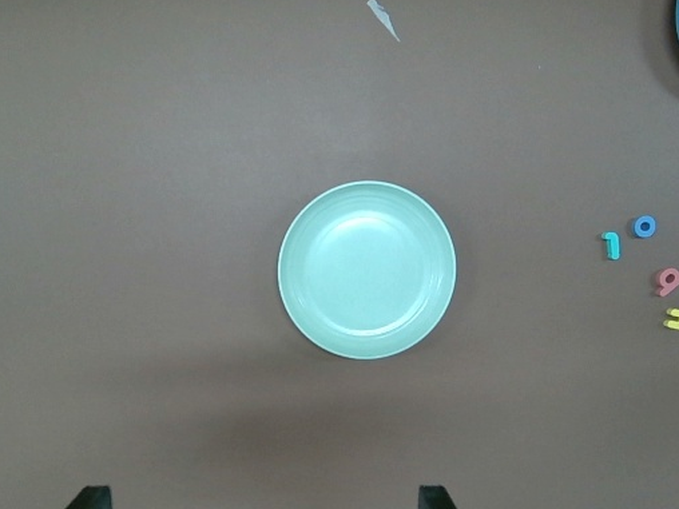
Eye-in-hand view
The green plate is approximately 19.6 cm in width.
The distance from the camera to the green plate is 59.0 cm.
